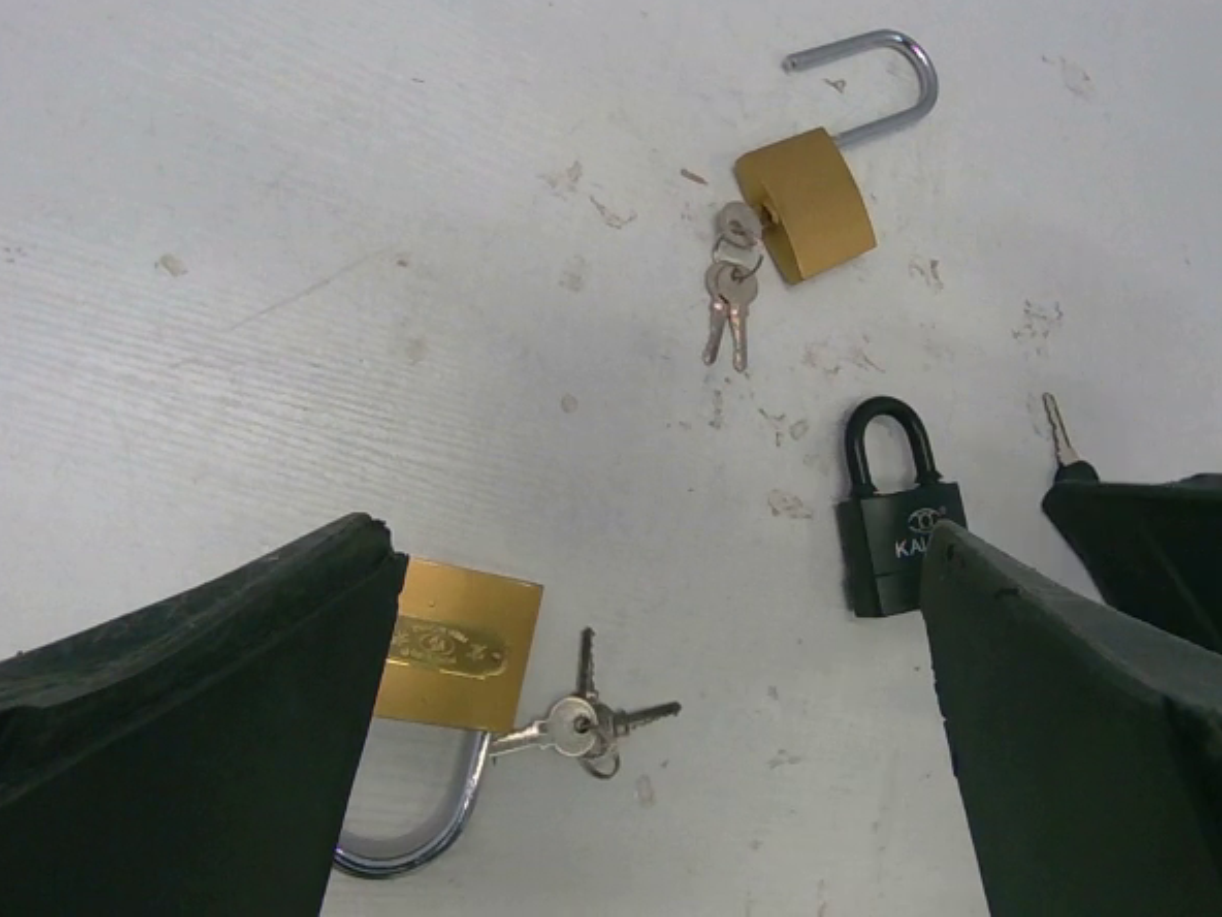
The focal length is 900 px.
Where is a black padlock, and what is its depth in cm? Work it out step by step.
Position in the image: (884, 519)
Edge pixels: (883, 396), (912, 607)
Size in the image = √((912 − 883)² + (607 − 396)²) = 213 px
Real size ≈ 8.8 cm
Distance from the camera = focal length × real size / size in the image = 900 × 8.8 / 213 = 37.2 cm
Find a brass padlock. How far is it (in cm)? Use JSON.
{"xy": [793, 174], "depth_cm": 36.8}
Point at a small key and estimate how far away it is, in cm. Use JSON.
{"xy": [562, 732], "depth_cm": 31.3}
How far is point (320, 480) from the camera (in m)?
0.29
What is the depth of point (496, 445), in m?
0.32
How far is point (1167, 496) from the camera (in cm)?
25.1
